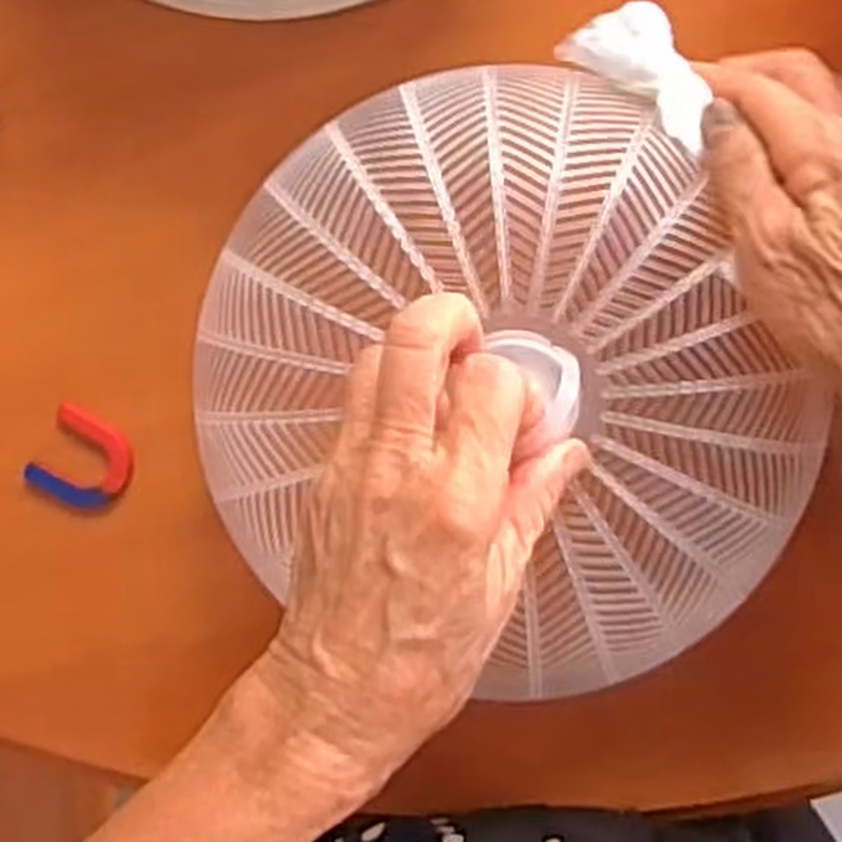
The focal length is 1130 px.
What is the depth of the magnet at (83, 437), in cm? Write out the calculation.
Endpoints: (32, 461), (113, 507)
Real span ~ 3.9 cm
Apparent span = sqrt((113 - 32)**2 + (507 - 461)**2) = 93 px
Distance from the camera = focal length * real span / apparent span = 1130 * 3.9 / 93 = 47.4 cm
